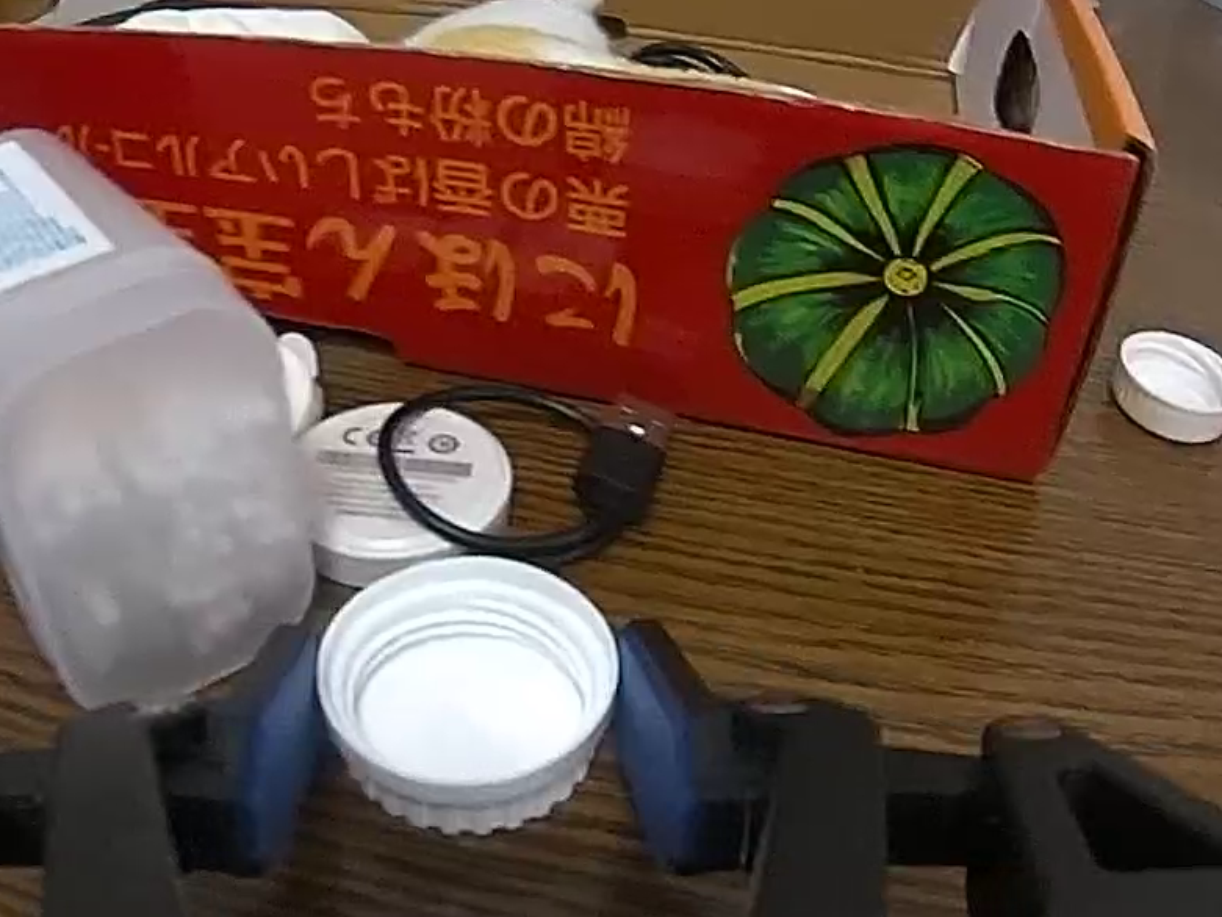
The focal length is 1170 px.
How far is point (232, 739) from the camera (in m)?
0.10
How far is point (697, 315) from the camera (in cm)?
20.7
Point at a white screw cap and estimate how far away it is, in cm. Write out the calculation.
Location: (462, 695)
Endpoints: (467, 557), (467, 833)
Apparent size = 833 - 557 = 276 px
Real size ≈ 3.5 cm
Depth = focal length * real size / apparent size = 1170 * 3.5 / 276 = 14.8 cm
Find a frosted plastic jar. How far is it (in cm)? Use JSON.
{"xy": [100, 406], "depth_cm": 14.1}
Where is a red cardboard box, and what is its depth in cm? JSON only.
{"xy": [437, 249], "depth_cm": 21.7}
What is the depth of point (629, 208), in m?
0.20
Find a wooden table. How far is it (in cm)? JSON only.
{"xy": [1013, 628], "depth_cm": 17.6}
